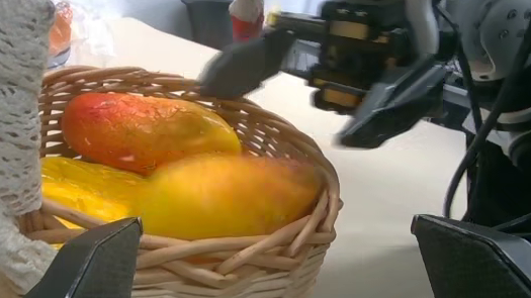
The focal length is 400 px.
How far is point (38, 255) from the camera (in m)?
0.127
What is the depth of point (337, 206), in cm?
18.5
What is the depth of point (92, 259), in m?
0.072
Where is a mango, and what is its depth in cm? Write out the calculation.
Position in the image: (137, 133)
Edge pixels: (60, 126), (240, 145)
Size in the image = √((240 − 60)² + (145 − 126)²) = 181 px
Real size ≈ 11.6 cm
Depth = focal length × real size / size in the image = 400 × 11.6 / 181 = 25.6 cm
